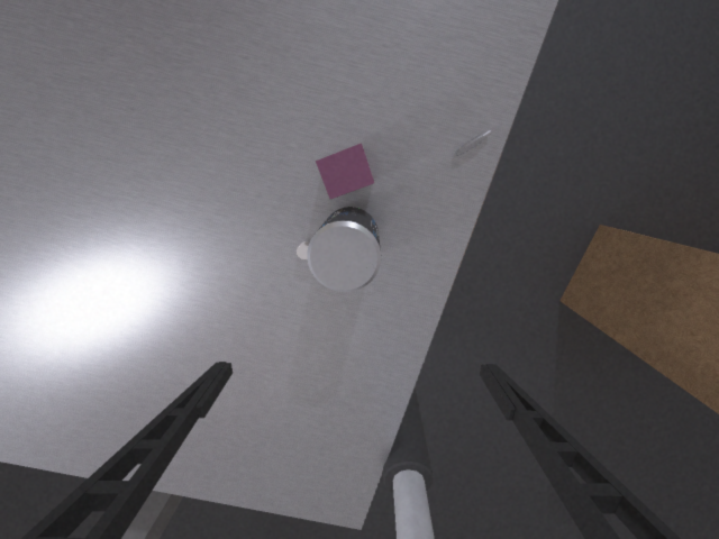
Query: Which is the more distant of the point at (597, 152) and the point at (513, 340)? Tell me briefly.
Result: I think the point at (513, 340).
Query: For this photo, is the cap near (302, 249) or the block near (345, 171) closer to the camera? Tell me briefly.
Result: It looks like the block is nearer.
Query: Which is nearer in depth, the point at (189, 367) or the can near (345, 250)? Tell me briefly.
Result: The can near (345, 250) sits closer.
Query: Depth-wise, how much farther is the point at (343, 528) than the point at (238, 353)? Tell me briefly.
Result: Around 62.0 inches deeper.
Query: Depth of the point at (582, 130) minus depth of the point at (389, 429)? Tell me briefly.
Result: Just about 25.0 inches.
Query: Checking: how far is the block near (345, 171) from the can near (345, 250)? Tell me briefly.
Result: roughly 3.4 inches
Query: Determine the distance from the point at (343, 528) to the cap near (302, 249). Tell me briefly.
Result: That's roughly 97.9 inches.
